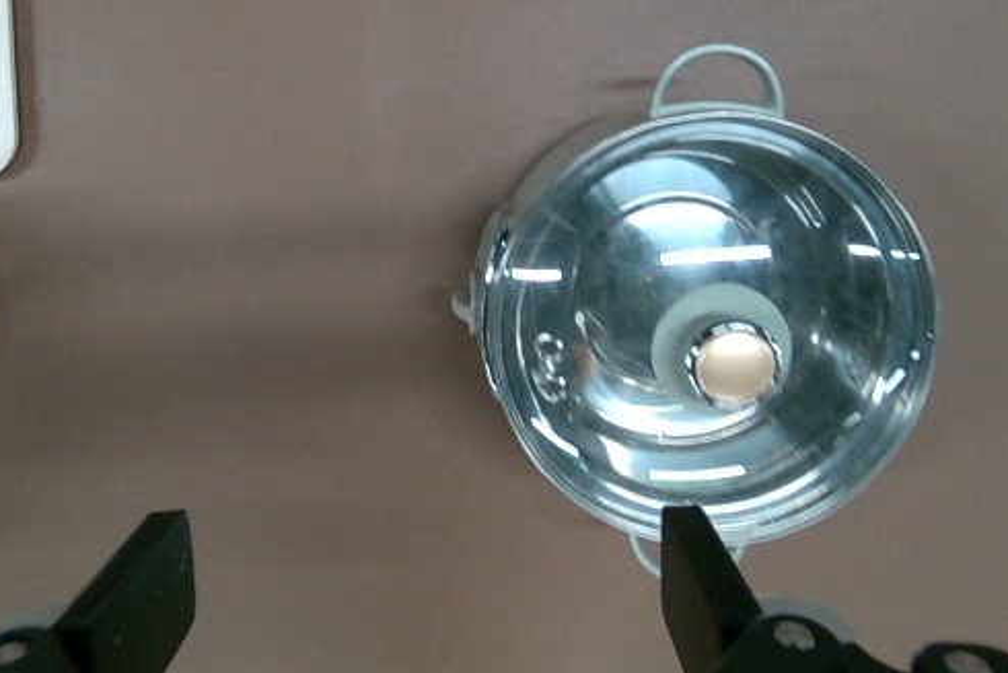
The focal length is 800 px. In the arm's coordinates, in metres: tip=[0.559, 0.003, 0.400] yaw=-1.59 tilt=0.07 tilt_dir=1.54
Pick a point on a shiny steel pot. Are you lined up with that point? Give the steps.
Shiny steel pot: at (696, 305)
Going straight down, the gripper lands at: (491, 278)
Error right in the picture ≈ 0.105 m
Error up in the picture ≈ -0.006 m
Picture right, in the arm's axes = (cos(yaw), sin(yaw)) = (cos(-1.59), sin(-1.59)) = (-0.019, -1.000)
Picture up, in the arm's axes = (-sin(yaw), cos(yaw)) = (1.000, -0.019)
Move = error right × picture right + error up × picture up = 0.105 × (-0.019, -1.000) + (-0.006) × (1.000, -0.019) = (-0.008, -0.105) m
New position = tip + move = (0.559, 0.003) + (-0.008, -0.105) = (0.551, -0.102) m
Distance to move = √((-0.008)² + (-0.105)²) = 0.105 m
Lined up (within 0.02 m)? 0.105 ≥ 0.02, so no
